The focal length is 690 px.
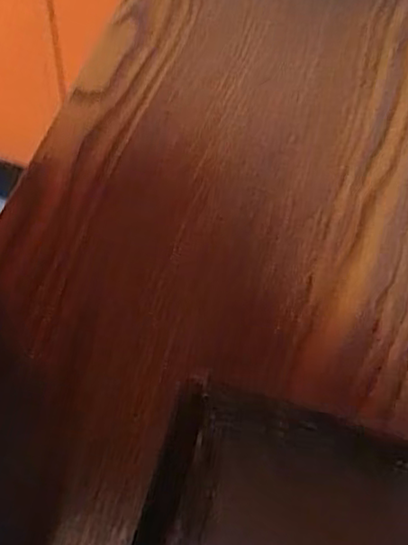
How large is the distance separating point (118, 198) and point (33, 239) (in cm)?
4.2

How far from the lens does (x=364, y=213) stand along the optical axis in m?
0.333

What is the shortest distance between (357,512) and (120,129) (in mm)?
200

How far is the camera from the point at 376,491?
0.183 m

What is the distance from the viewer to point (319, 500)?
18.2 cm

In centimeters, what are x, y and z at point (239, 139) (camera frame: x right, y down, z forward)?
(1.8, -6.8, 34.8)

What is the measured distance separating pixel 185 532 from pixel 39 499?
95 millimetres

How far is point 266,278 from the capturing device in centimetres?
31.2

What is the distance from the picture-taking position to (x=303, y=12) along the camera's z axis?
1.277 feet

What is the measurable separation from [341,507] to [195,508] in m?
0.037

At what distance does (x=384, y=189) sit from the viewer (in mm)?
339

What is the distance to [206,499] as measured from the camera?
0.594 feet

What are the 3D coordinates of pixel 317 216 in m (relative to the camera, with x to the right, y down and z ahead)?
(0.054, -0.027, 0.330)

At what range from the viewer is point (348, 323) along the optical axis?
303 millimetres

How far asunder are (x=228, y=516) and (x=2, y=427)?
4.20 inches

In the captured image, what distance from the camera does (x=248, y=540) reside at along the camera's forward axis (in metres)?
0.179

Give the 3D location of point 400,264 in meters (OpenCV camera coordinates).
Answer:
(0.090, -0.004, 0.317)

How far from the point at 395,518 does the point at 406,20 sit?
293 millimetres
